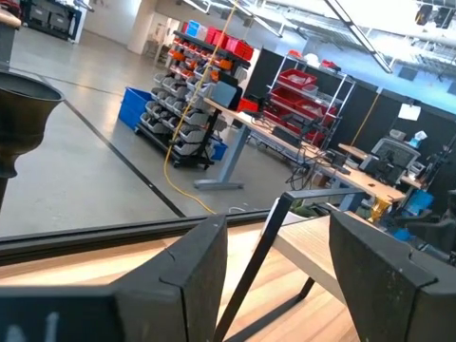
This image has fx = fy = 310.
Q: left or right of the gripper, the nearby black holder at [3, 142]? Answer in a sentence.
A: Relative to the gripper, the nearby black holder at [3, 142] is on the left.
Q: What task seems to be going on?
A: Gripping or reaching for a black-framed object
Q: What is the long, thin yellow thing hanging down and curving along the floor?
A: A yellow cable or hose
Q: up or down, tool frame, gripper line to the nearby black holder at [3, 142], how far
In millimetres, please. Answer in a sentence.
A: For the arm to point straight at the nearby black holder at [3, 142], its up/down shift in the gripper's own frame is 23 millimeters up.
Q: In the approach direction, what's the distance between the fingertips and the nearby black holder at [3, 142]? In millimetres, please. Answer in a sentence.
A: The fingertips would draw level with the nearby black holder at [3, 142] after a forward move of 31 millimeters.
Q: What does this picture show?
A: A dark gripper is over a wooden surface beside a black-framed object, with a workshop of desks, shelves and storage bins in the background.
